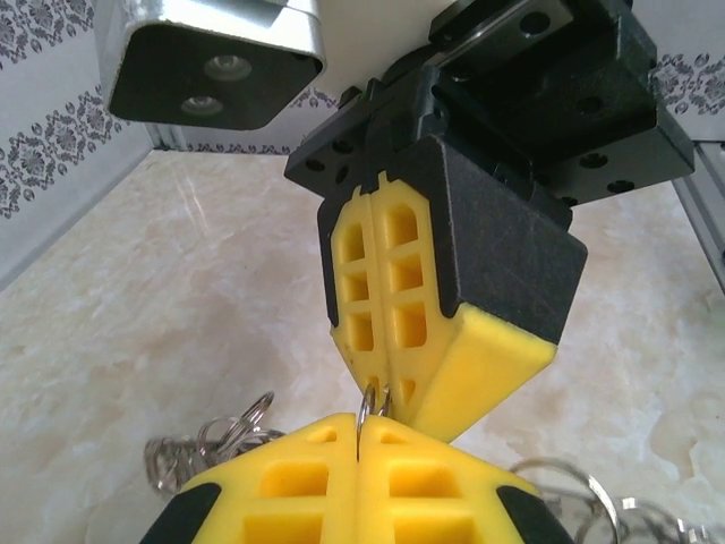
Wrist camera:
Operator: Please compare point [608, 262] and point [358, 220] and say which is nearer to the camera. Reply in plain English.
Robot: Point [358, 220] is nearer.
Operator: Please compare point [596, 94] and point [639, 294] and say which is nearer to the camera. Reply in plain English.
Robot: Point [596, 94] is nearer.
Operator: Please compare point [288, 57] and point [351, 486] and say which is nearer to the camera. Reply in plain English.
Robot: Point [351, 486] is nearer.
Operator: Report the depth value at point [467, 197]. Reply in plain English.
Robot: It's roughly 94 mm from the lens.
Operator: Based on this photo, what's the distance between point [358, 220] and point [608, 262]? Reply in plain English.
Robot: About 390 mm, straight-line.
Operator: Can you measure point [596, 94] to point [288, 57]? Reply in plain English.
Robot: It comes to 69 mm.
